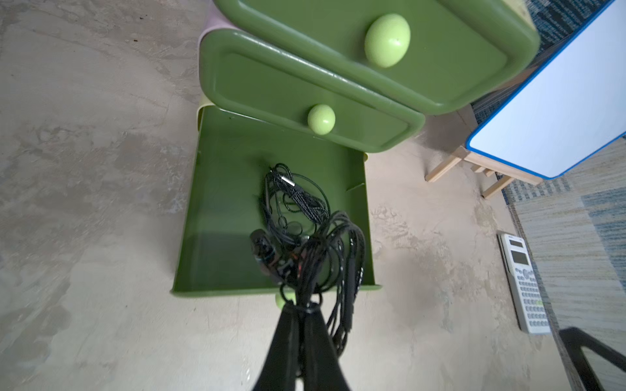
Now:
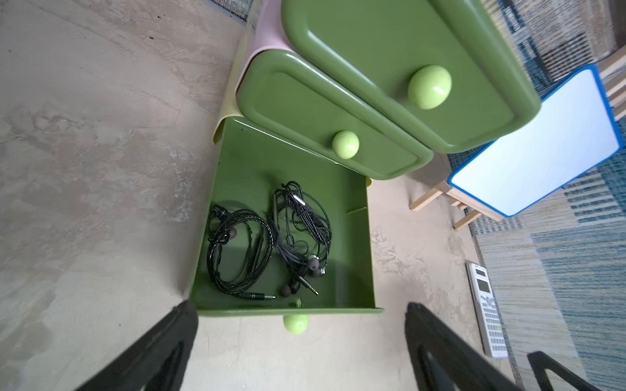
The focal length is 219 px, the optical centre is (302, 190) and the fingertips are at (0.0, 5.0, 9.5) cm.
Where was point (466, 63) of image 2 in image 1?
[428, 4]
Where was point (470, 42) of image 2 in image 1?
out of view
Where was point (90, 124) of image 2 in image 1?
[86, 132]
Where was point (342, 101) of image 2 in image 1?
[303, 72]
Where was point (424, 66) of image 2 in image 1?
[378, 17]
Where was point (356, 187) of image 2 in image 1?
[354, 163]
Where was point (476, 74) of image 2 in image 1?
[444, 15]
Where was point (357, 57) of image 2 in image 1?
[300, 21]
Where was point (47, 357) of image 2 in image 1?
[68, 333]
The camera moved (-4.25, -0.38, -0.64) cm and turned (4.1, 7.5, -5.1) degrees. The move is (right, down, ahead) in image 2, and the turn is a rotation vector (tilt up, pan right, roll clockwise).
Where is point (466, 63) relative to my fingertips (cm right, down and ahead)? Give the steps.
Same point in image 1: (428, 4)
Lens distortion: small
Without the rotation = (428, 4) rotated by (-4.1, -7.5, 5.1) degrees = (400, 49)
Shift in x = 400 − 466 = -66 px
Pixels from centre = 400 − 302 = 98 px
Depth = (focal length × move right − pixels from centre × move ahead) ÷ shift = (219 × (-4.25) − 98 × (-0.64)) ÷ (-66) = (-930.75 − (-62.72)) ÷ (-66) = -868.03 ÷ (-66) = 13.2 cm
Right of the camera ≈ 9.9 cm
Down from the camera ≈ -7.2 cm
From the fingertips = (right, down, depth) − fingertips = (9.9, -7.2, 13.2) − (0.0, 5.0, 9.5) = (9.9, -12.2, 3.7) cm
Would closing now pinch that exact spot? no
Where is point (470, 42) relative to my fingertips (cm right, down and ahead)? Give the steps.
Same point in image 1: out of view, so can't triangulate
Depth ≈ 11.4 cm
Right of the camera ≈ 8.8 cm
Down from the camera ≈ -7.2 cm
From the fingertips = (right, down, depth) − fingertips = (8.8, -7.2, 11.4) − (0.0, 5.0, 9.5) = (8.8, -12.2, 1.9) cm
Would closing now pinch that exact spot? no
